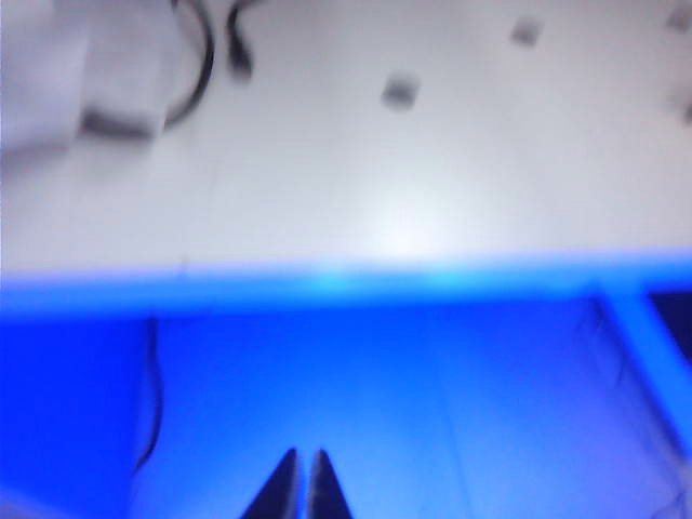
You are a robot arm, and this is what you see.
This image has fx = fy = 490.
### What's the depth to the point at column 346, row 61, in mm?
306 millimeters

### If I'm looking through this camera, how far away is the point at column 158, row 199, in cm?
21.4 centimeters

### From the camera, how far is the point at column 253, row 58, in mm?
292 millimeters

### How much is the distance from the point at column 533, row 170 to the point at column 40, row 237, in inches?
9.2 inches

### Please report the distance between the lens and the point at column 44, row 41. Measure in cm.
22.4 centimeters

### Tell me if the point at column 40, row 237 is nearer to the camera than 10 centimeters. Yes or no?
no

